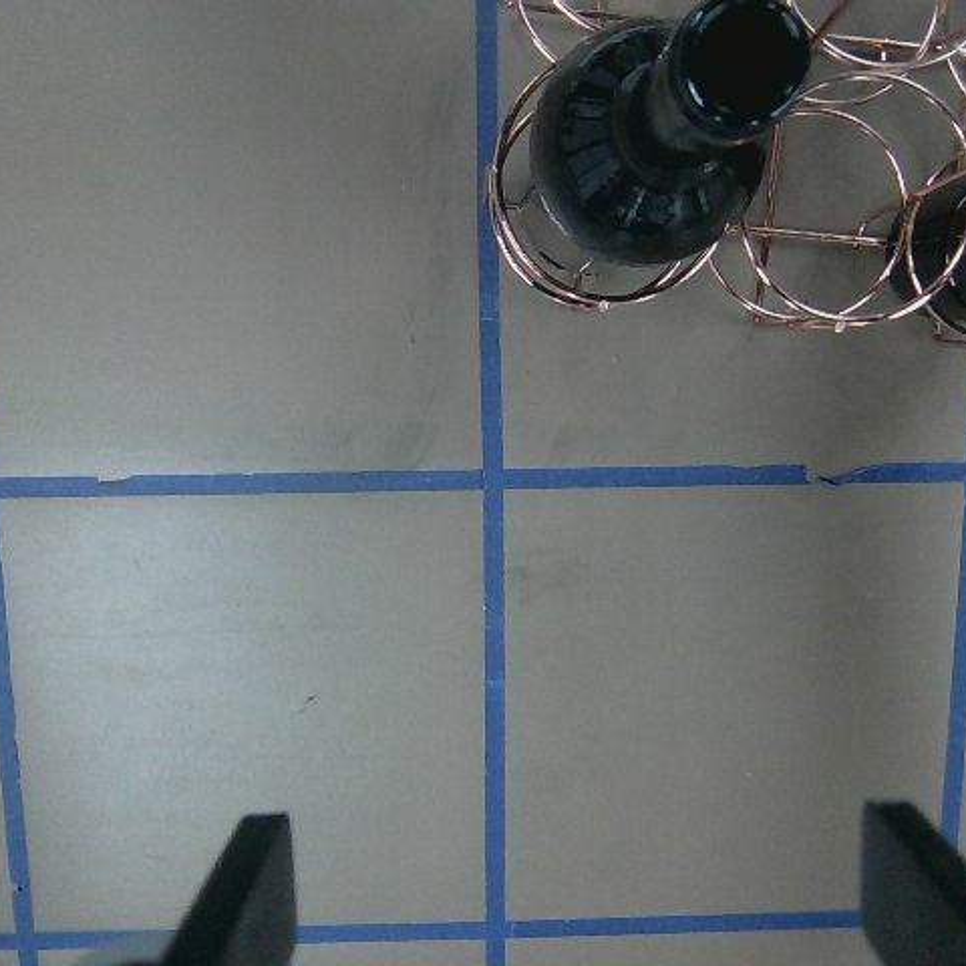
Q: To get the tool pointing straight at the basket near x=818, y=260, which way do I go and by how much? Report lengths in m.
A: Right 0.136 metres and up 0.136 metres
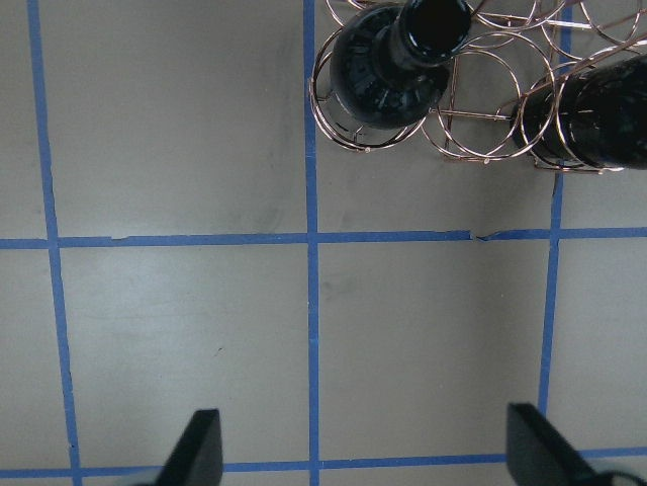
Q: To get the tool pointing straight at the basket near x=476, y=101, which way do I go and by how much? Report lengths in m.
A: Right 0.127 metres and up 0.163 metres
